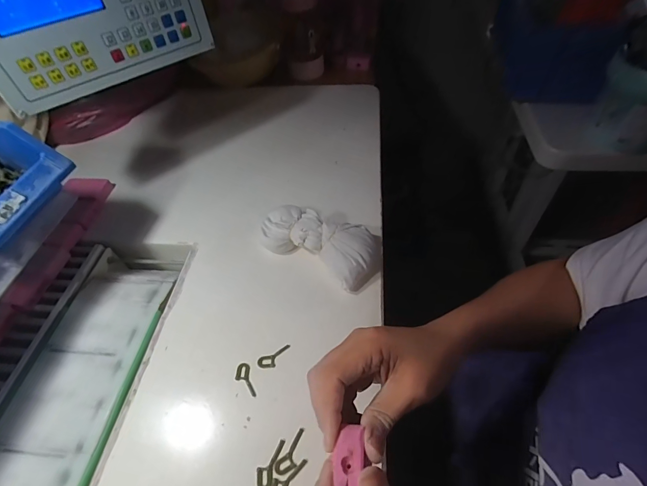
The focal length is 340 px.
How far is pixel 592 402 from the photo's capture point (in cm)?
24.7

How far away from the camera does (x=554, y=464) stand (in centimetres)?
25.7

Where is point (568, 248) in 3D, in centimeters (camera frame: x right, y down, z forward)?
(77.8, 1.7, 109.6)

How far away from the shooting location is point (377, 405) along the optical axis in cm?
23.9

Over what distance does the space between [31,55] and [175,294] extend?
297 millimetres

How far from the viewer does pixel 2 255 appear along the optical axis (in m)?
0.35

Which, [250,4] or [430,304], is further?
[430,304]

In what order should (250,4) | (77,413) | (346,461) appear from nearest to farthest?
(346,461) < (77,413) < (250,4)

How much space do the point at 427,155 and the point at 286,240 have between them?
808 mm

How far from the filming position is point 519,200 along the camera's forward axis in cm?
101.4

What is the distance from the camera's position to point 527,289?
34.9 cm

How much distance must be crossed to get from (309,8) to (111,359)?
0.66 metres

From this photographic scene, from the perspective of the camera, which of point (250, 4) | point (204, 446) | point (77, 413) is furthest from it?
point (250, 4)

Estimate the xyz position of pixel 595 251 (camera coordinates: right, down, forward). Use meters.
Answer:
(0.264, 0.008, 0.334)

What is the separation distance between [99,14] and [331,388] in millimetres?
460

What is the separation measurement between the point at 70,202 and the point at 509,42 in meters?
0.84

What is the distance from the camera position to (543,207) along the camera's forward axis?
0.93 m

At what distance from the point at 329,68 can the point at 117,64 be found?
44.4cm

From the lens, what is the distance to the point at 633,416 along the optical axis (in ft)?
0.73

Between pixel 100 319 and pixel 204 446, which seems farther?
pixel 204 446

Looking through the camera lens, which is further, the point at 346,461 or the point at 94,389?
the point at 94,389

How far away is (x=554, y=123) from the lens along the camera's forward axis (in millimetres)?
553

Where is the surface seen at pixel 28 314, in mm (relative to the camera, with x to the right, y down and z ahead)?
(-361, 87, 422)
